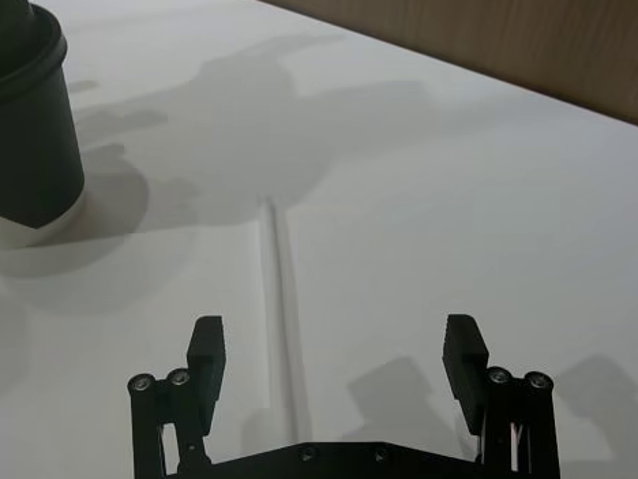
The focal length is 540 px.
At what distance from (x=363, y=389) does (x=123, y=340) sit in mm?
104

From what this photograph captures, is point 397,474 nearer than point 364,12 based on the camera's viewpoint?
Yes

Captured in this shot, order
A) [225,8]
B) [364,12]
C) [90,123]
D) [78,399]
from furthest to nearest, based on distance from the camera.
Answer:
[225,8], [364,12], [90,123], [78,399]

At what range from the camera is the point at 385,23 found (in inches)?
16.15

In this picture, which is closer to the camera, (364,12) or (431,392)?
(431,392)

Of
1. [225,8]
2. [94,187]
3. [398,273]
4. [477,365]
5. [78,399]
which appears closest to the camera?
[477,365]

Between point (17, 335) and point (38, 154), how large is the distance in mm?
80

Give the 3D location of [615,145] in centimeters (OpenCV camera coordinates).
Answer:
(18.3, -5.8, 33.3)

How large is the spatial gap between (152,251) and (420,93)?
0.213 meters

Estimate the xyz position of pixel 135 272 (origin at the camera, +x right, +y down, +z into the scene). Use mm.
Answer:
(-89, 16, 257)

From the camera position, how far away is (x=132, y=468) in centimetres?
19.5

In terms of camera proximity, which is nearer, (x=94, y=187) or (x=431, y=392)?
(x=431, y=392)

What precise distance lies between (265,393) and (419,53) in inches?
11.48

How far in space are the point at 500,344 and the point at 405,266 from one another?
5.6cm

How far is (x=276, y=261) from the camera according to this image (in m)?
0.264

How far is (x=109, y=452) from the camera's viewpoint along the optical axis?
7.82 inches

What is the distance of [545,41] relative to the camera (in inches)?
13.73

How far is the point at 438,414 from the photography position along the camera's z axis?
0.701 ft

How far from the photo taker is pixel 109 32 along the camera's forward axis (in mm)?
422

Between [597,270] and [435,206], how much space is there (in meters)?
0.085

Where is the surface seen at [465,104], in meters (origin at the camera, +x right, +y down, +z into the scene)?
(0.098, -0.091, 0.359)

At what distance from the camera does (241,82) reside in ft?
1.225

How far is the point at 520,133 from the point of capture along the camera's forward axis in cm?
33.9
